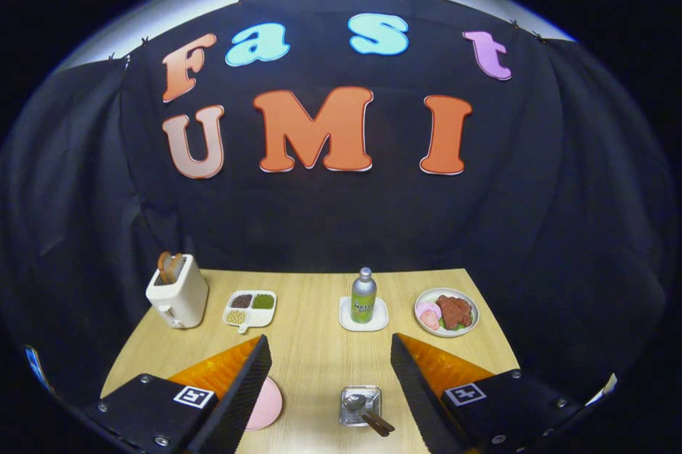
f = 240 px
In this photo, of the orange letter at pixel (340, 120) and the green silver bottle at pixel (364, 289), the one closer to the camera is the green silver bottle.
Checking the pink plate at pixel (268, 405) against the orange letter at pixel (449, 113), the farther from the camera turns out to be the orange letter.
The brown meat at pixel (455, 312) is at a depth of 57 centimetres.
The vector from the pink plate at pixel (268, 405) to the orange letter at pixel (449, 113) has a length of 101 centimetres.
